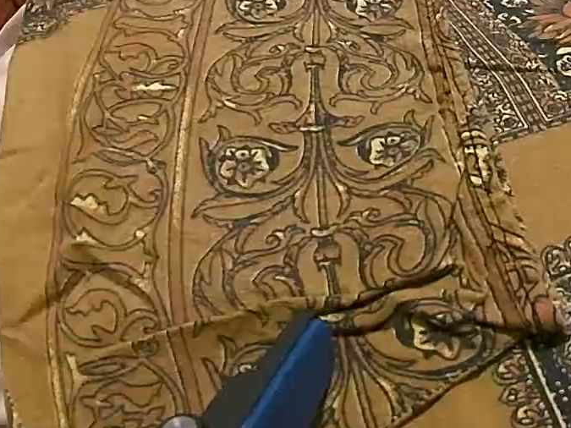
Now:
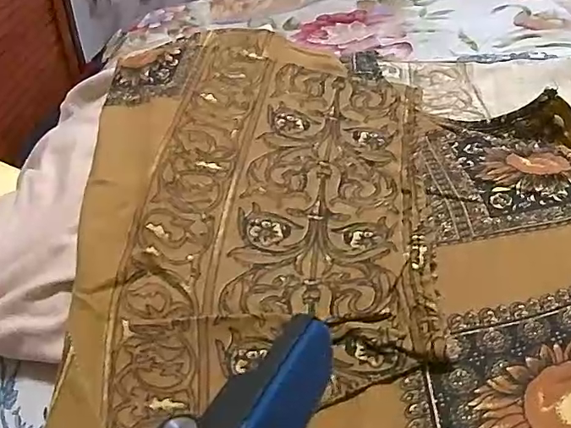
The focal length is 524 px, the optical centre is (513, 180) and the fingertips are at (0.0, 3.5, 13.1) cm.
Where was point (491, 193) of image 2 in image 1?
[556, 56]
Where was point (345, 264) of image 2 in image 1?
[369, 194]
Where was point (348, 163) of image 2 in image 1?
[346, 43]
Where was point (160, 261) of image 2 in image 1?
[98, 252]
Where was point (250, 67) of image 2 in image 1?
out of view
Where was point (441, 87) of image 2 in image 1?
out of view
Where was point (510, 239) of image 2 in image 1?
out of view
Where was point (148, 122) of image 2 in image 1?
[66, 51]
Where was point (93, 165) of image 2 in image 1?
[2, 129]
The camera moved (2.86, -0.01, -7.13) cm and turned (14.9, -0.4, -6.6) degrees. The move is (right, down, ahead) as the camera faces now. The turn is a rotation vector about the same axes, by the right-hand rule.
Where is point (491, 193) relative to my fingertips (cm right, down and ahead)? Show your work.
In image 1: (556, 56)
Lens distortion: small
Corrected for the turn = (556, 56) rotated by (-14.9, 0.4, 6.6) degrees = (564, 200)
Parallax in x = 564 - 491 = 73 px
Pixels from centre = 564 - 513 = 51 px
Depth = (focal length * move right - pixels from centre * move ahead) / parallax = (524 * 2.86 - 51 * (-7.13)) / 73 = (1498.64 - (-363.63)) / 73 = 1862.27 / 73 = 25.5 cm
Right of the camera = (x - centre x) * depth / focal length = (491 - 513) * 25.5 / 524 = -1.1 cm
Down from the camera = (y - centre y) * depth / focal length = (193 - 180) * 25.5 / 524 = 0.6 cm
From the fingertips = (right, down, depth) - fingertips = (-1.1, 0.6, 25.5) - (0.0, 3.5, 13.1) = (-1.1, -2.9, 12.4) cm
Between the fingers? no
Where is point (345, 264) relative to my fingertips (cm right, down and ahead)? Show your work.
In image 1: (369, 194)
Lens distortion: too large to triangulate
Depth ~ 20.0 cm
Right of the camera ~ -6.7 cm
Down from the camera ~ 3.4 cm
From the fingertips = (right, down, depth) - fingertips = (-6.7, 3.4, 20.0) - (0.0, 3.5, 13.1) = (-6.7, -0.1, 6.9) cm
Between the fingers? no
